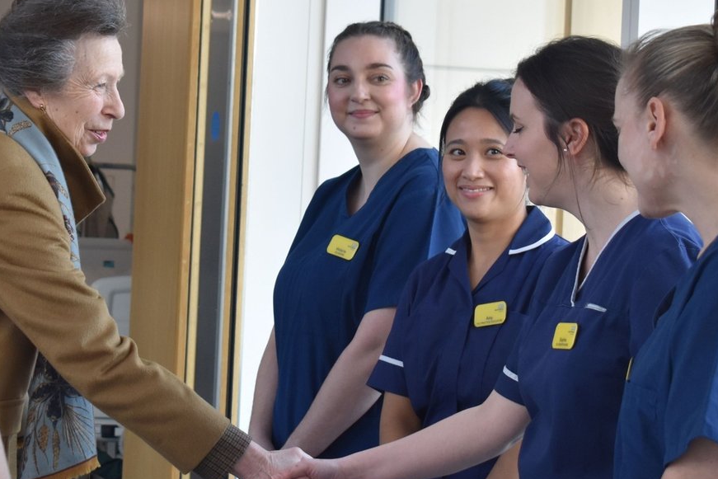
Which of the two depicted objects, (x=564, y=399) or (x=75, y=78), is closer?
(x=564, y=399)

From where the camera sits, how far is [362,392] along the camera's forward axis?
9.11ft

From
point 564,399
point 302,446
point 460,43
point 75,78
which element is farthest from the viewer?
point 460,43

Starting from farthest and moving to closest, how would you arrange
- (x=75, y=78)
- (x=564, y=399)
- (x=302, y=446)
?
(x=302, y=446)
(x=75, y=78)
(x=564, y=399)

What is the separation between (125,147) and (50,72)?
26.9ft

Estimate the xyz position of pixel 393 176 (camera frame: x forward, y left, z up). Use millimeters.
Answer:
(2842, -72, 133)

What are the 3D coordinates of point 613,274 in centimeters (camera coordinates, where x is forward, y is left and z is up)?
(194, -36, -5)

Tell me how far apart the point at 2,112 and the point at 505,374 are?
36.6 inches

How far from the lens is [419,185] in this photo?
9.24ft

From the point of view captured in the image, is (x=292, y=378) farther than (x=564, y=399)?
Yes

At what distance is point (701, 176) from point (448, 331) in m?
0.93

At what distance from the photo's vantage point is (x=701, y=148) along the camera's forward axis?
1.68m

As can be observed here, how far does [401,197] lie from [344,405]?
1.44 feet

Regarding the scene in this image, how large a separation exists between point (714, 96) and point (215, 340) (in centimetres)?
241

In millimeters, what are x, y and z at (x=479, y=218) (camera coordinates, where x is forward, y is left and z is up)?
(2582, -226, 41)

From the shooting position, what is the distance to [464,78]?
361 centimetres

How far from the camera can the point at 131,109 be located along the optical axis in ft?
32.9

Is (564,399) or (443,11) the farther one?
(443,11)

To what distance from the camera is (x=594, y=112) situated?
210cm

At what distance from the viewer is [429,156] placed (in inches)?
113

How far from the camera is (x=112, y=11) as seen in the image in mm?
2362

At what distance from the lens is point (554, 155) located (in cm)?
213

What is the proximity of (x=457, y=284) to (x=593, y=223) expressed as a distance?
53cm
